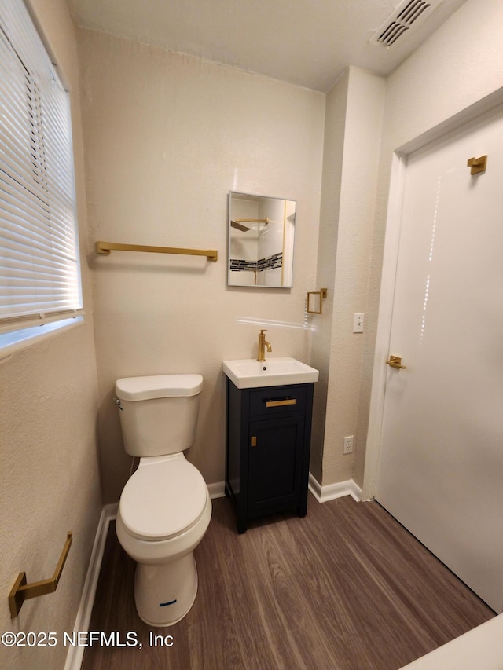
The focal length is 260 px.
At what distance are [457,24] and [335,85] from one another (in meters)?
0.59

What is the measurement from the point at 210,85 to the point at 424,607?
270 centimetres

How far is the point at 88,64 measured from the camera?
1.25 m

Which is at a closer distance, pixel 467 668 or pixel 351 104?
pixel 467 668

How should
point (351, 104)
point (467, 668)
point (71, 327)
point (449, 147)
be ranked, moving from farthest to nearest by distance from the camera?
point (351, 104)
point (449, 147)
point (71, 327)
point (467, 668)

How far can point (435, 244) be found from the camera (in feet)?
4.26

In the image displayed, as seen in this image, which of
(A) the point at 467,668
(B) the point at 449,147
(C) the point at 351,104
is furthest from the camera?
(C) the point at 351,104

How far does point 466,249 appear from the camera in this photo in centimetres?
117

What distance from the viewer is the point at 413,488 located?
1.43 m

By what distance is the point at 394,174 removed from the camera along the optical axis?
1.45 m

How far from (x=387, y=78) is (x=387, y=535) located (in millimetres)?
2545

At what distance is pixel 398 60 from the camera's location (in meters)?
1.38

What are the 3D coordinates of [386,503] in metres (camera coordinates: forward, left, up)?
(1.62, -0.83, -1.03)

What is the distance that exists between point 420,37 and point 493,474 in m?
1.99

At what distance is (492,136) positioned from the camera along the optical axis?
106cm

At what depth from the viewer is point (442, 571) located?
1.27 meters

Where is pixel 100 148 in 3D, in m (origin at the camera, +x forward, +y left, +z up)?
(1.30, 0.75, 0.92)

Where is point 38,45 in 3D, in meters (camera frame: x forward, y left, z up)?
(0.84, 0.68, 0.92)

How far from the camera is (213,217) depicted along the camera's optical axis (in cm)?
151

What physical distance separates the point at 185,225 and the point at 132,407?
1.01 meters

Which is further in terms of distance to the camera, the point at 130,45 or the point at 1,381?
the point at 130,45

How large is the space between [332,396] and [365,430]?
0.30 m
